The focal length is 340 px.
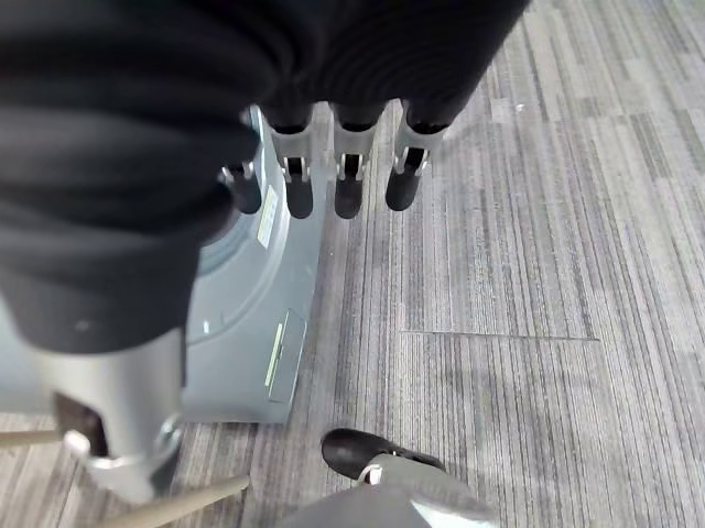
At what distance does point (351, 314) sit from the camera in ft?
2.072

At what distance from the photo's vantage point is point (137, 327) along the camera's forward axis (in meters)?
0.069

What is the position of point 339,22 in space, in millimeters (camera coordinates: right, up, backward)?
(-1, 45, -59)

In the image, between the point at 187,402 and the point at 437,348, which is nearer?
the point at 187,402

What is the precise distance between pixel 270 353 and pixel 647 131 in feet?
2.617

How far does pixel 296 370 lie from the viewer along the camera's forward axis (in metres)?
0.580

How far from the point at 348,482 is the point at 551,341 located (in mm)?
382

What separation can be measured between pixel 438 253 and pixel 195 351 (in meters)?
0.452

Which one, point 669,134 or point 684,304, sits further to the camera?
point 669,134

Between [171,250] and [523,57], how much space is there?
3.280ft

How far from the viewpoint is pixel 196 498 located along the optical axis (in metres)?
0.447

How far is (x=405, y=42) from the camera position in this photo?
0.213 feet

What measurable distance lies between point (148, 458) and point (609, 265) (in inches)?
27.05

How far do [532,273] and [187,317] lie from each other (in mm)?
623

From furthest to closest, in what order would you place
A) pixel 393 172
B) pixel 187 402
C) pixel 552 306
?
pixel 552 306
pixel 187 402
pixel 393 172

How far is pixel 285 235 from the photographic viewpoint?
549 millimetres

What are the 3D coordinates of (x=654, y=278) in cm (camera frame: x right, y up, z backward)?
(49.2, 0.8, -54.8)

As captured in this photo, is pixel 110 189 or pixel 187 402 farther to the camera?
pixel 187 402

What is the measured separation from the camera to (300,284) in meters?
0.598

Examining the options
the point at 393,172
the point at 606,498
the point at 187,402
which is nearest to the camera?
the point at 393,172

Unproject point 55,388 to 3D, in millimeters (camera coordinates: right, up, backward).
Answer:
(-61, -22, -73)

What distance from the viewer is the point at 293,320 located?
0.569 meters

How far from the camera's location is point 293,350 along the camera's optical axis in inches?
22.32
